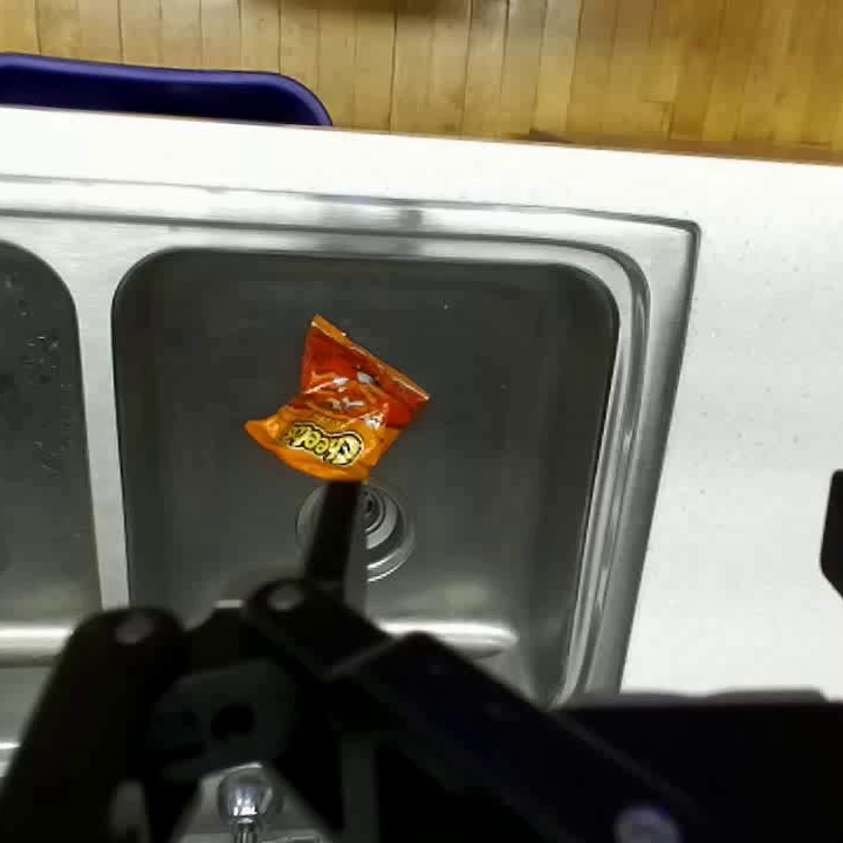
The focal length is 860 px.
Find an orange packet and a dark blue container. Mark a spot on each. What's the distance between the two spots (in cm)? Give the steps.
Orange packet: pixel (329, 434), depth ≈ 75.1 cm
Dark blue container: pixel (7, 77), depth ≈ 81.2 cm
Gap across the image ≈ 45.9 cm
Depth gap = 81.2 - 75.1 = 6.1 cm
Distance = √(gap across the image² + depth gap²) = √(45.9² + 6.1²) = 46.3 cm
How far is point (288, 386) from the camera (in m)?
0.740
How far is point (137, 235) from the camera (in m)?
0.562
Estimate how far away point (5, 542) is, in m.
0.775
